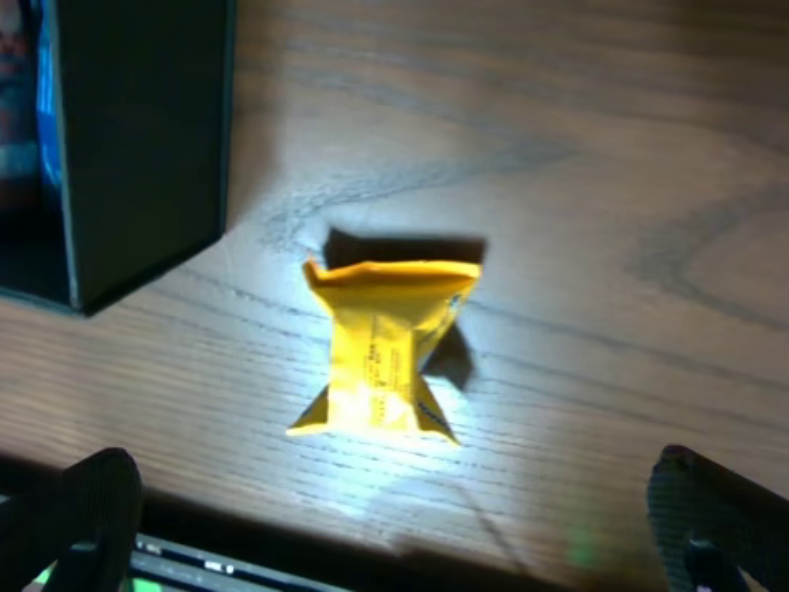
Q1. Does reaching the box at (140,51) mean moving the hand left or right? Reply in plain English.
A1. Measured against the claw, the box at (140,51) lies left.

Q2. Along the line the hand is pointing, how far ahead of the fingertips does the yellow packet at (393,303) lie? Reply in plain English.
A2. Counting only the direction the gripper points, the yellow packet at (393,303) is ahead of the jaw tips by 0.095 m.

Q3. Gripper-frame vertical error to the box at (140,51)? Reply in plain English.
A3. The TCP, moving up or down in the gripper frame to center on the box at (140,51), needs to go 0.071 m up.

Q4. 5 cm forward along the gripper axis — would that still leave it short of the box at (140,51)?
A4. yes

